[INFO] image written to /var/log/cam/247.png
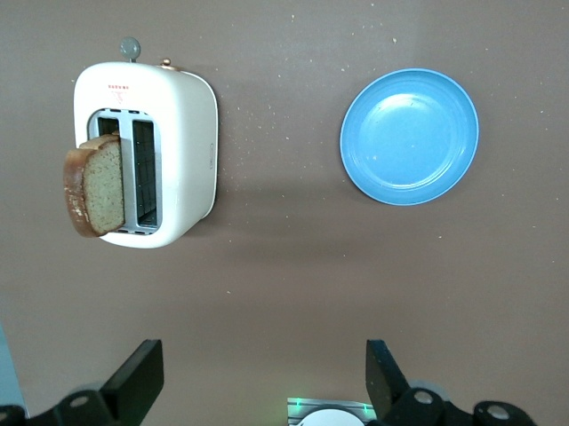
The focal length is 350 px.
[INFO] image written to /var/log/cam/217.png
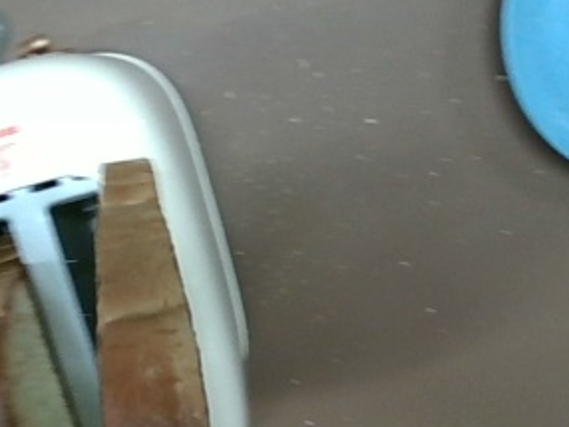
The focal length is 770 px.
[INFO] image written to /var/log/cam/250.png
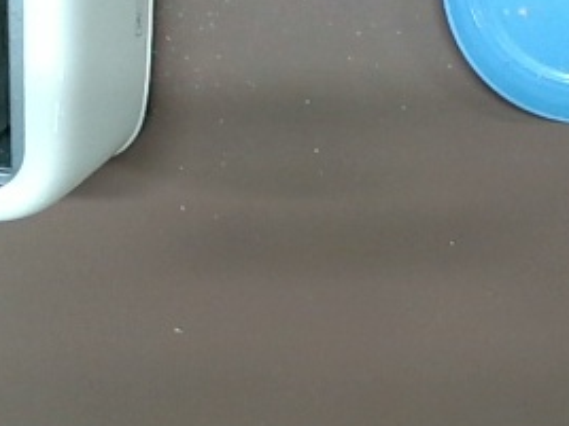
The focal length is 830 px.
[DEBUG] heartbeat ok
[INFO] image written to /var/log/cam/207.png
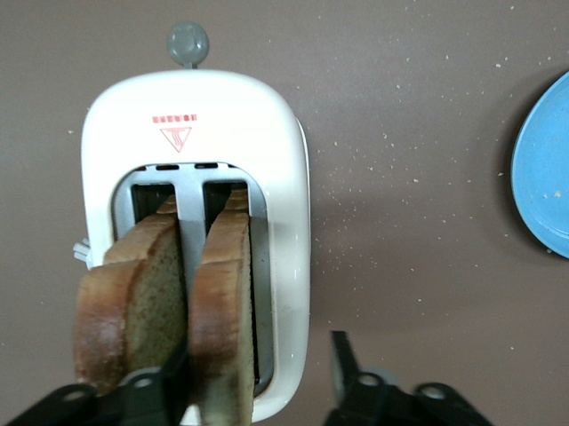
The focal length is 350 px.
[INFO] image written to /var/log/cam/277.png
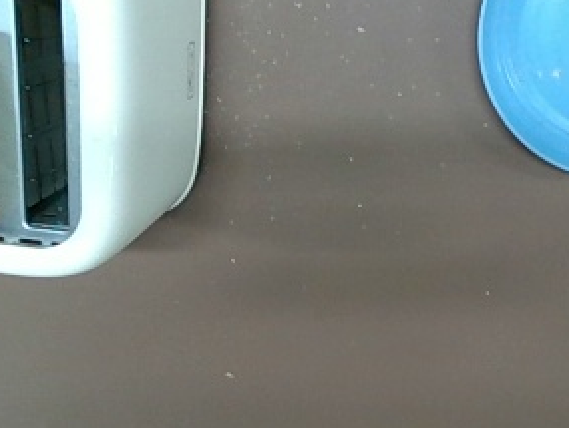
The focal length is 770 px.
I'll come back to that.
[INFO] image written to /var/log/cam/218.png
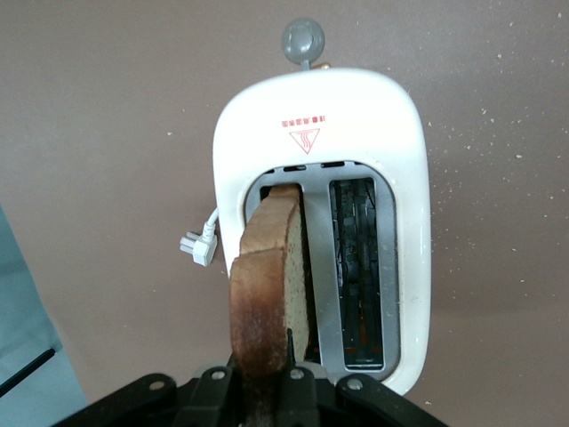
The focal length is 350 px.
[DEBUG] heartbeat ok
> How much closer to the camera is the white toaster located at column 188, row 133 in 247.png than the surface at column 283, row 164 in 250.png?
17.7 centimetres
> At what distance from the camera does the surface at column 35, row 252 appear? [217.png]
31.6 centimetres
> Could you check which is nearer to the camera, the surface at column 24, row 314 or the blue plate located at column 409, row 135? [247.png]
the blue plate located at column 409, row 135
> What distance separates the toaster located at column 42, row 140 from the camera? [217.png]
30.3 centimetres
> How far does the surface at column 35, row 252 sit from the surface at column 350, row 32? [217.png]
24.4 centimetres
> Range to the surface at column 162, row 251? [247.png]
61.3 centimetres
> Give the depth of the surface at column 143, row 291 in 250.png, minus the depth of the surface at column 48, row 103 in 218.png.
25.6 centimetres
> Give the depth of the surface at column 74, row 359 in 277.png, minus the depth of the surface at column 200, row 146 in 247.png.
19.7 centimetres
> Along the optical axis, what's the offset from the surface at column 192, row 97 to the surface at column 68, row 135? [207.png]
16.4 centimetres
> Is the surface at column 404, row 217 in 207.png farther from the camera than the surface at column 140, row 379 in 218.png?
yes
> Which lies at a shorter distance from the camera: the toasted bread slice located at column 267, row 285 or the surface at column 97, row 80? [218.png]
the toasted bread slice located at column 267, row 285
